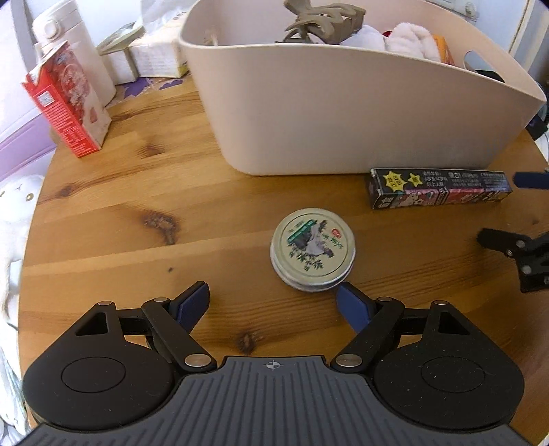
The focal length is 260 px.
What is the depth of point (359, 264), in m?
0.168
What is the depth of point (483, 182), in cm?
17.0
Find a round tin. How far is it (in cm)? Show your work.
Pixel: (313, 251)
Edges: (300, 290), (325, 210)
Size in pixels = √((325 - 300)² + (290 - 210)²) = 84 px
Physical size ≈ 5.3 cm
Distance from the camera = focal length · physical size / size in pixels = 260 · 5.3 / 84 = 16.4 cm
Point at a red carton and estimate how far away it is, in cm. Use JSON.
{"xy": [86, 118], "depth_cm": 19.3}
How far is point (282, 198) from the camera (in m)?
0.190
